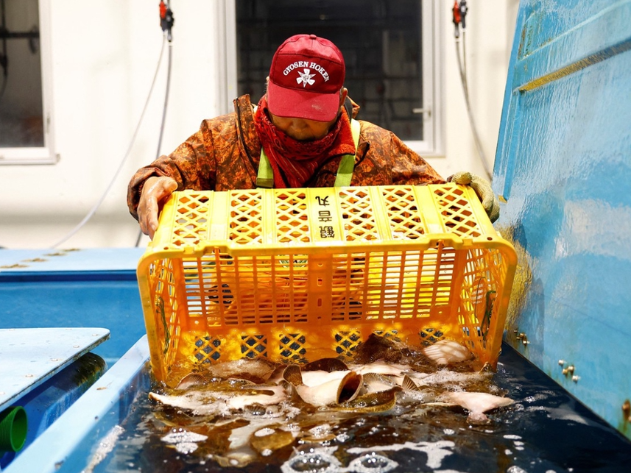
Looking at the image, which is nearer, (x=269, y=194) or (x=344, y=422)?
(x=344, y=422)

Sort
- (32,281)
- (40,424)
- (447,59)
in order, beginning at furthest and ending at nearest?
(447,59)
(32,281)
(40,424)

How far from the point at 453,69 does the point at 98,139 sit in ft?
8.80

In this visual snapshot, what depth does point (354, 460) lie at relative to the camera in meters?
1.11

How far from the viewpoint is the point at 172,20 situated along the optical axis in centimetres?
416

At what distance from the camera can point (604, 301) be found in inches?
44.8

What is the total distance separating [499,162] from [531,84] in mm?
294

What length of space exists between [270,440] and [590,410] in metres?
0.73

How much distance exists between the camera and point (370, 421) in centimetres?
130

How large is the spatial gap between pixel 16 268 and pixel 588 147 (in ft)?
8.84

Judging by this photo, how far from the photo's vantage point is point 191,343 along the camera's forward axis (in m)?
1.80

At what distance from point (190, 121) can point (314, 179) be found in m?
2.56

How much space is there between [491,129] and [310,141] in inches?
111

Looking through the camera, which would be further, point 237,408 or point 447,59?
point 447,59

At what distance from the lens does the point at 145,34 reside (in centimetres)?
435

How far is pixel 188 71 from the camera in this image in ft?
14.4

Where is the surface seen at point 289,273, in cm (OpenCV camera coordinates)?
(-7, 10, 165)

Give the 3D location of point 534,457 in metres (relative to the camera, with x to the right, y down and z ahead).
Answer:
(0.41, 0.41, 1.12)

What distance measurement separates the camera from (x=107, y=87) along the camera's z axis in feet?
14.4

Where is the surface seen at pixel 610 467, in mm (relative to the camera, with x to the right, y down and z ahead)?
(535, 420, 1084)

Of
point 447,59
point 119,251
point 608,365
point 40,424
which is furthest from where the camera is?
point 447,59

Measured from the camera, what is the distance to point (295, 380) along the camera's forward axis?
4.80 ft

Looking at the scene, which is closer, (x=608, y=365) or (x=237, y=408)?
(x=608, y=365)
